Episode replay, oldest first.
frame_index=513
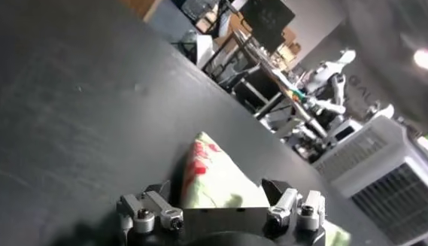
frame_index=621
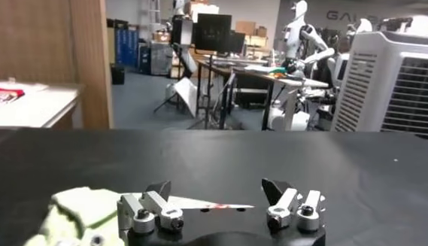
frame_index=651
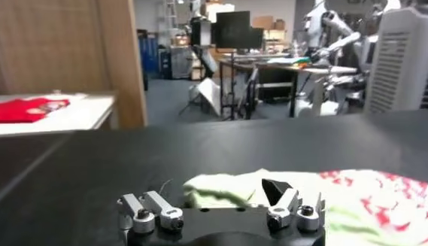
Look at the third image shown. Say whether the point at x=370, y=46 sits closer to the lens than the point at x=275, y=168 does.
Nope
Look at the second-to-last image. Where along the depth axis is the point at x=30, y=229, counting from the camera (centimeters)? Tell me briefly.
Somewhere near 30.3 centimetres.
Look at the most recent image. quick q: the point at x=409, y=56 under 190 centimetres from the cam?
Yep
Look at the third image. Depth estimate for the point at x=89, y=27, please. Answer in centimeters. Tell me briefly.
Around 129.3 centimetres.
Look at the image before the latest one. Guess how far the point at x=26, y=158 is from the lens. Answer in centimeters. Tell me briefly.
Roughly 45.6 centimetres from the viewpoint.
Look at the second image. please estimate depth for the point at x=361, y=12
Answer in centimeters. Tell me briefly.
Roughly 655.7 centimetres.
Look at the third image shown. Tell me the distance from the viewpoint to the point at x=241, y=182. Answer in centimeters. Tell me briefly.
35.0 centimetres from the camera.
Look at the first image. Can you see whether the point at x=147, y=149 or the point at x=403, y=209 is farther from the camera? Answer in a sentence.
I think the point at x=403, y=209.
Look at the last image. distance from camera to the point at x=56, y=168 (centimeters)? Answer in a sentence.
It's 46.7 centimetres away.
